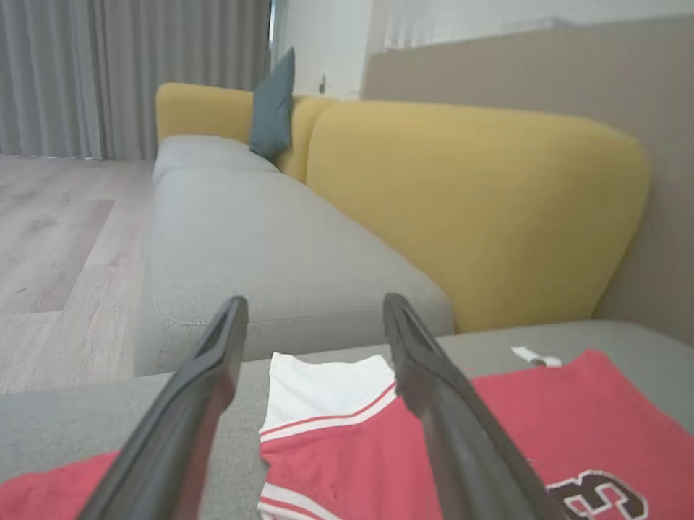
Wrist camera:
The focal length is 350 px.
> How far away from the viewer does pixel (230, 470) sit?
Roughly 0.248 m
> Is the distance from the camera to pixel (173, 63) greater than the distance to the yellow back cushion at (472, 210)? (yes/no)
Yes
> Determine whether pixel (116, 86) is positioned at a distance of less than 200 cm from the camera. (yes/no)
No
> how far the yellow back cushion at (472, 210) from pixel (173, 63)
Roughly 3.256 m
